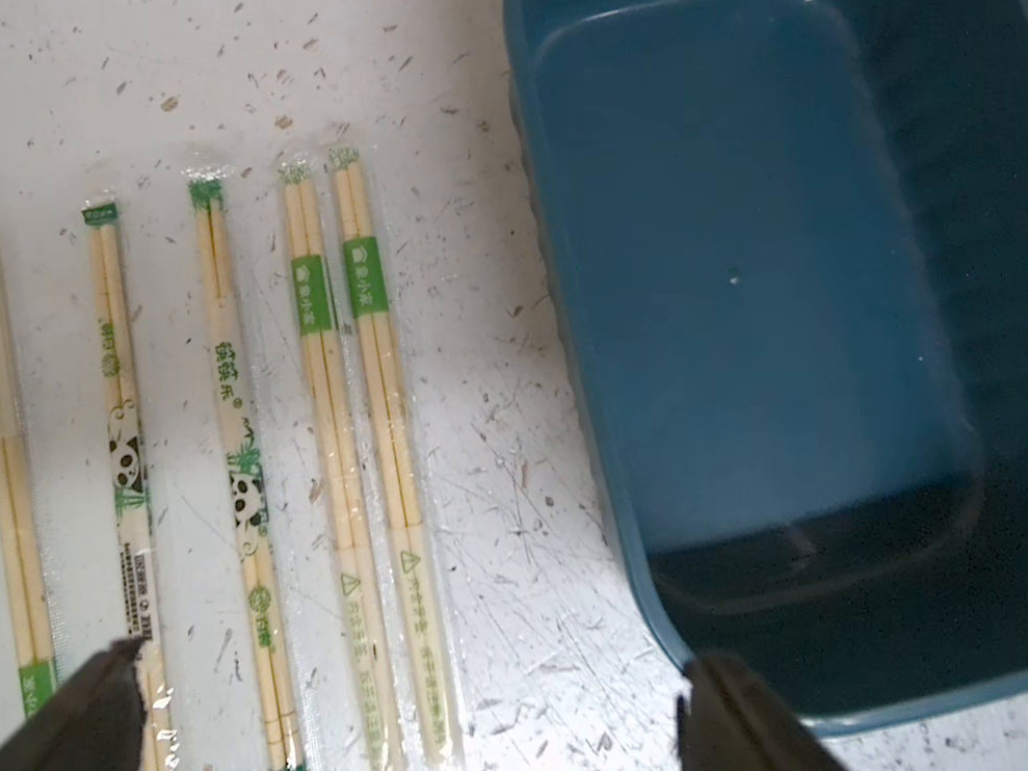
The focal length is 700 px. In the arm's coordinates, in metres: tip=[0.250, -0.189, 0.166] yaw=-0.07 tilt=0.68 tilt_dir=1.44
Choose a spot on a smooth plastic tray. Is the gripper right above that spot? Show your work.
Smooth plastic tray: at (899, 481)
Going straight down, the gripper lands at: (395, 545)
Offset right in the picture ≈ 0.181 m
Offset up in the picture ≈ 0.021 m
Picture right, in the arm's axes = (cos(yaw), sin(yaw)) = (cos(-0.07), sin(-0.07)) = (0.998, -0.070)
Picture up, in the arm's axes = (-sin(yaw), cos(yaw)) = (0.070, 0.998)
Move = offset right × picture right + offset up × picture up = 0.181 × (0.998, -0.070) + 0.021 × (0.070, 0.998) = (0.182, 0.008) m
Goal = tip + move = (0.250, -0.189) + (0.182, 0.008) = (0.432, -0.181) m
Length of the move = √(0.182² + 0.008²) = 0.182 m
Lined up (within 0.02 m)? 0.182 ≥ 0.02, so no
